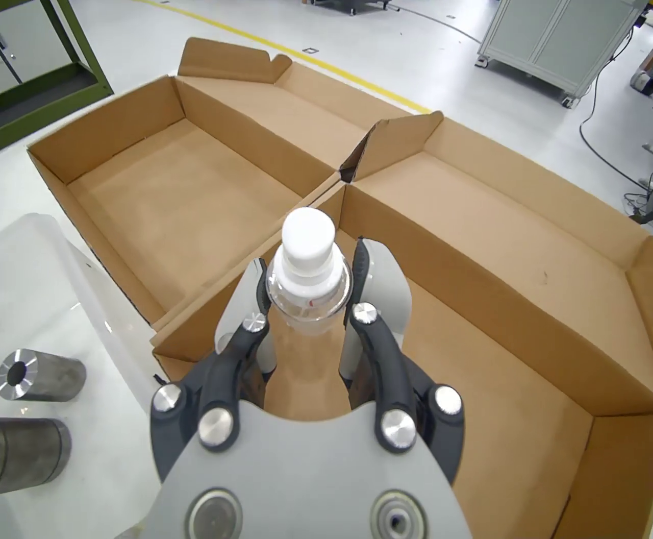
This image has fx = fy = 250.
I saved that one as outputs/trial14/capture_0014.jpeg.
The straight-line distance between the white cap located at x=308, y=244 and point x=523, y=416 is 26 cm.
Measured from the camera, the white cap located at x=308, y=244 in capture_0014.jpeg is 8 cm away.
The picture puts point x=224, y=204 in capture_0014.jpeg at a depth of 30 cm.
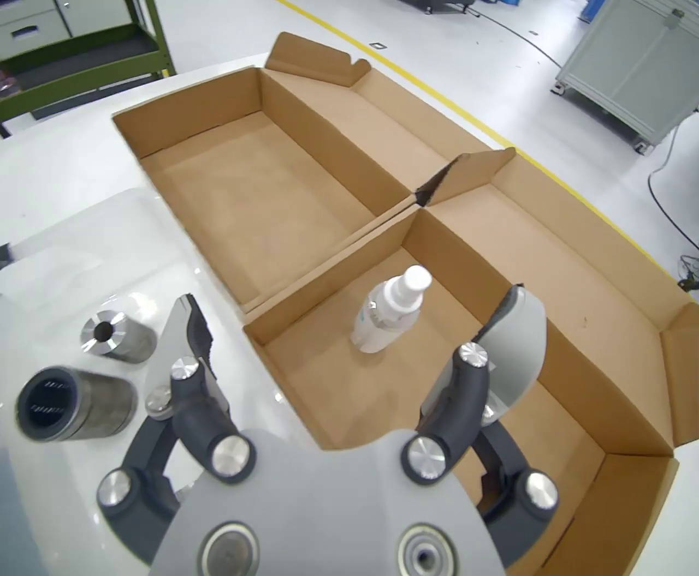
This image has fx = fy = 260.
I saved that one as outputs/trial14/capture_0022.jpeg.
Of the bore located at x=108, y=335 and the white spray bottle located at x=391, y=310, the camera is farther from the bore.
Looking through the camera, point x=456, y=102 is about 165 cm away.
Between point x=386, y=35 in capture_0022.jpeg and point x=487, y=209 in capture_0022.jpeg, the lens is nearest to point x=487, y=209 in capture_0022.jpeg.
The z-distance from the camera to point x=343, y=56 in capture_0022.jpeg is 44 cm.
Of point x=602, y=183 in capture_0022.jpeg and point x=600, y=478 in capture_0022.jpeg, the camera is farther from point x=602, y=183 in capture_0022.jpeg.
